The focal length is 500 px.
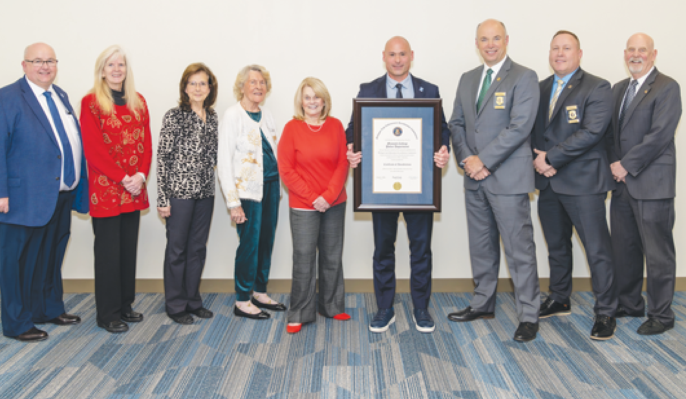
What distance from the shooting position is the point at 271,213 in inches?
140

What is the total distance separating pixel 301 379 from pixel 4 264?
2016 mm

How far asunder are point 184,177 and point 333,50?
1.55 meters

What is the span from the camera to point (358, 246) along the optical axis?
4121 mm

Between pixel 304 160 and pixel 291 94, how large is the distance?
1.02 meters

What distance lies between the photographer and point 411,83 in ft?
10.8

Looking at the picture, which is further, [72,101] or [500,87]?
[72,101]

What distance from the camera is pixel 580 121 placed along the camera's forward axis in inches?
129

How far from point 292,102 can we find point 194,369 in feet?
7.06

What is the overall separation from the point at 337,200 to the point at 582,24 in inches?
96.4

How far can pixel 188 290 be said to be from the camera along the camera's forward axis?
11.4ft

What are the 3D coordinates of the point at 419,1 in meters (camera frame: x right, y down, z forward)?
(0.59, -1.53, 3.92)

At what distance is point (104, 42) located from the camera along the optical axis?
3.89 m

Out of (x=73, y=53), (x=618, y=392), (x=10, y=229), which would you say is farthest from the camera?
(x=73, y=53)

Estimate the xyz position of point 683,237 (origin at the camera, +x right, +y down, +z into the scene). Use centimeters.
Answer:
(278, 31, 417)

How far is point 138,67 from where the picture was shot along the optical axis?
12.8ft

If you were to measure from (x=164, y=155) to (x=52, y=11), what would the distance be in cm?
169

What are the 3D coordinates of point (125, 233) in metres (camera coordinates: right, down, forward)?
(-1.44, 0.23, 3.30)

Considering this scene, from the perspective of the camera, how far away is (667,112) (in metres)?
3.18

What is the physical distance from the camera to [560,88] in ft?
11.1

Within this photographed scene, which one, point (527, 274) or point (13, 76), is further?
point (13, 76)

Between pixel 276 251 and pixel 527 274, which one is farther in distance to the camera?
pixel 276 251

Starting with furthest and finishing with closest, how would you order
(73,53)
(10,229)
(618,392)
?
(73,53) → (10,229) → (618,392)
